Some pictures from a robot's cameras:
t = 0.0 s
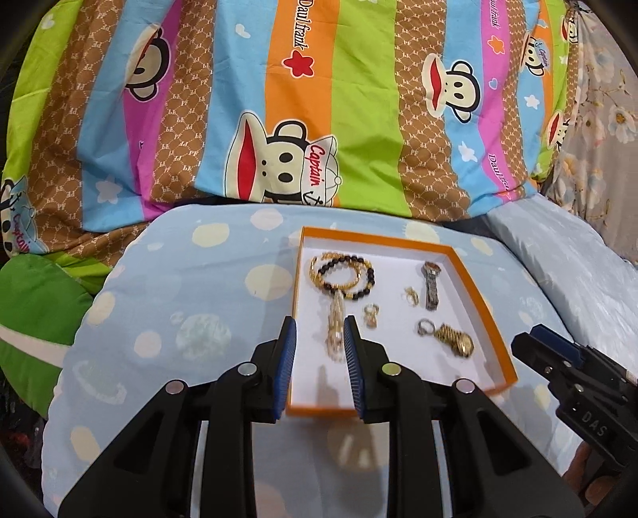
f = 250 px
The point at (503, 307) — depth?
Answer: 26.5 cm.
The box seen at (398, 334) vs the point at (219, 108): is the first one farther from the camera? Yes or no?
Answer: No.
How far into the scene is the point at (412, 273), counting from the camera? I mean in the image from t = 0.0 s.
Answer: 29.4 cm.
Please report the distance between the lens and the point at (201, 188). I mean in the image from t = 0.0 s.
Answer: 39.0 cm.
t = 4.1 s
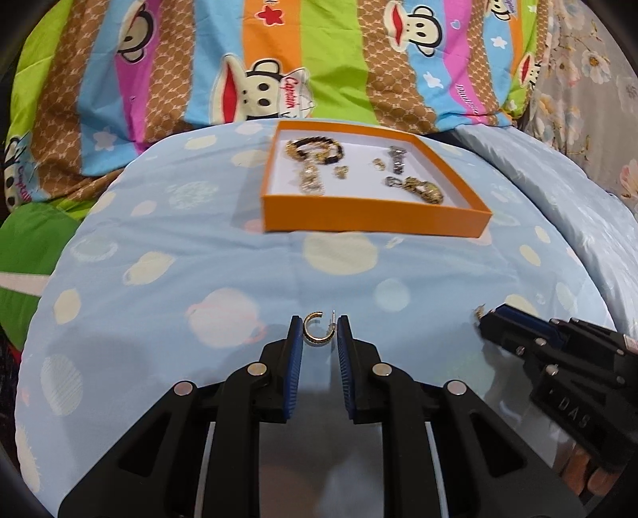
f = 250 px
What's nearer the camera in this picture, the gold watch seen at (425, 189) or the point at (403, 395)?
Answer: The point at (403, 395).
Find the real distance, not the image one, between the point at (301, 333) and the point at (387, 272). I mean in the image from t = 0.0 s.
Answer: 13.5 cm.
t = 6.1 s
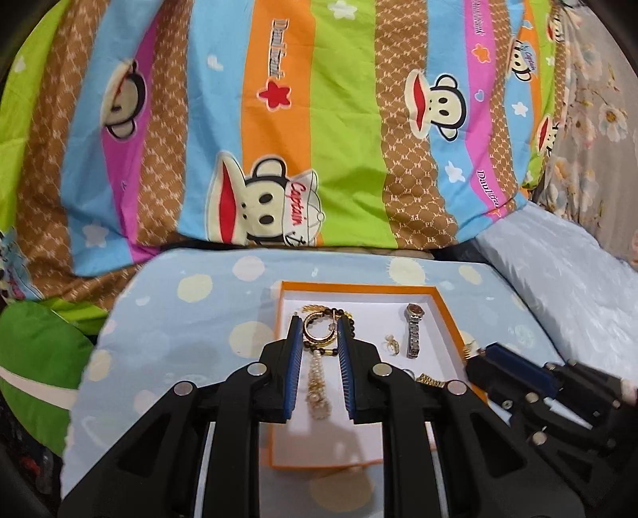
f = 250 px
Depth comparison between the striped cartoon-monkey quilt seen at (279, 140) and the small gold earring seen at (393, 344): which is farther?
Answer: The striped cartoon-monkey quilt.
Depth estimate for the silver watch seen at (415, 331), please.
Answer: 27.3 cm.
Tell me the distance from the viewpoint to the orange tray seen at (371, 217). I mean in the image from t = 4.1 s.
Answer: 18.4 cm.
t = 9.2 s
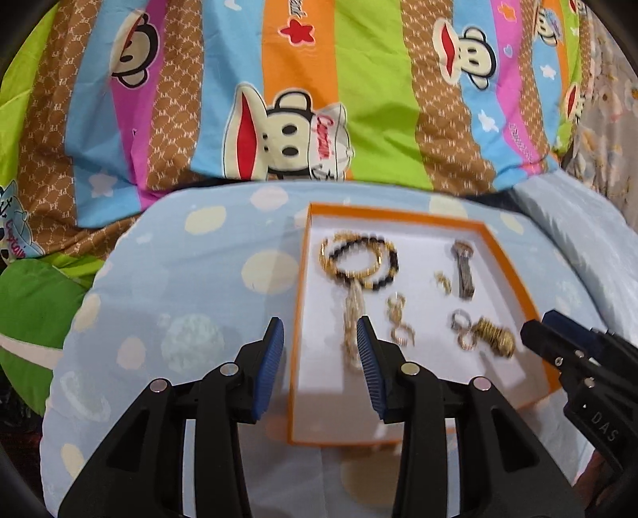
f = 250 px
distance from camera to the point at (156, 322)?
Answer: 16.3 cm.
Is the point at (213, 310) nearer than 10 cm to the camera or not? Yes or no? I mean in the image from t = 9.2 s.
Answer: No.
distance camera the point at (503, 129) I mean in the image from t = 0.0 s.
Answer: 52.1 cm.
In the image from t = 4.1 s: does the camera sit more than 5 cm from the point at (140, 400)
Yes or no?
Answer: Yes.
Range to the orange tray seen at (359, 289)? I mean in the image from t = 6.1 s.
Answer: 30.2 cm.
